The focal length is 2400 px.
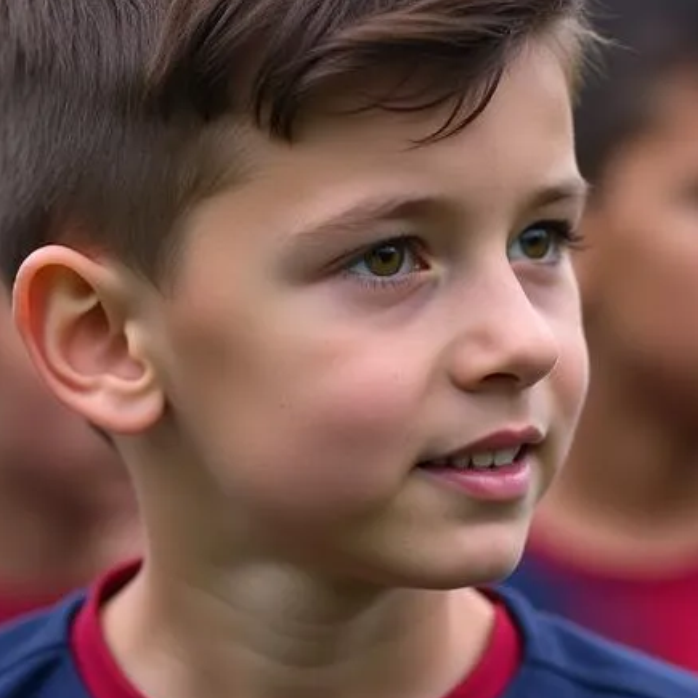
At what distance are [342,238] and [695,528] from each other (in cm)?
162

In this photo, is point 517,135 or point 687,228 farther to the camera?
point 687,228

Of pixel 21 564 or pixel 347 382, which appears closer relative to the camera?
pixel 347 382

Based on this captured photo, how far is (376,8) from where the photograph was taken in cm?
214

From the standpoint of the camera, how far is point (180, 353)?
2259 millimetres

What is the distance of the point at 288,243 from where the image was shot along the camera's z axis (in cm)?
215

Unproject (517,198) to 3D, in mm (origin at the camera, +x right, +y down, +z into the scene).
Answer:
(152, -136, 2169)

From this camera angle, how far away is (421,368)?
2130 millimetres

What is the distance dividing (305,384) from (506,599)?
0.47 m

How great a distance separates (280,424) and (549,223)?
0.32 m

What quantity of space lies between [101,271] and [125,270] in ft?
0.09

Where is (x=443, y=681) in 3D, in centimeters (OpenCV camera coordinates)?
(9, 33, 237)

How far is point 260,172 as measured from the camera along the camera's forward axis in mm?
2171

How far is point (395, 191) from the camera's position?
212 cm

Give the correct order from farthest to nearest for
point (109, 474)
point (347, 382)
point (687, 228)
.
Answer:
point (109, 474) → point (687, 228) → point (347, 382)

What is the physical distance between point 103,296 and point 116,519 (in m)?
2.41

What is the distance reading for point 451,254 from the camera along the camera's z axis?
2.16 m

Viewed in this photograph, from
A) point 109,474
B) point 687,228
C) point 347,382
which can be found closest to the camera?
point 347,382

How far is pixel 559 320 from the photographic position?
2231mm

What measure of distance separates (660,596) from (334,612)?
3.98 feet

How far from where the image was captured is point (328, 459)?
215 cm

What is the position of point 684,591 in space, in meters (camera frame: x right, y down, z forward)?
(0.49, 0.35, 3.48)

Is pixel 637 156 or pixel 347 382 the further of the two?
pixel 637 156
